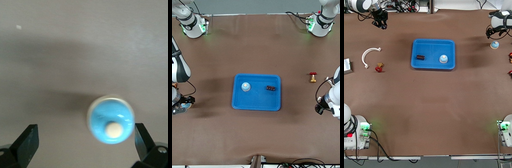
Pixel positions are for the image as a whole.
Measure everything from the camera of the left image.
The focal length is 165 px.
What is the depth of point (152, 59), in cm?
23.0
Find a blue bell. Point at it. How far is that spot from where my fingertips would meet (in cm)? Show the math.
Where the fingertips would meet: pixel (86, 126), depth ~ 16.4 cm
Blue bell: pixel (111, 119), depth ~ 20.2 cm
Ahead = object depth - fingertip depth = 20.2 - 16.4 = 3.8 cm
Right of the fingertips ~ 2.8 cm
Down from the fingertips ~ 0.6 cm
Total distance = sqrt(ahead**2 + right**2 + down**2) = sqrt(3.8**2 + 2.8**2 + 0.6**2) = 4.8 cm
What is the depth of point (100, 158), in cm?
24.5
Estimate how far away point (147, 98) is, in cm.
23.7
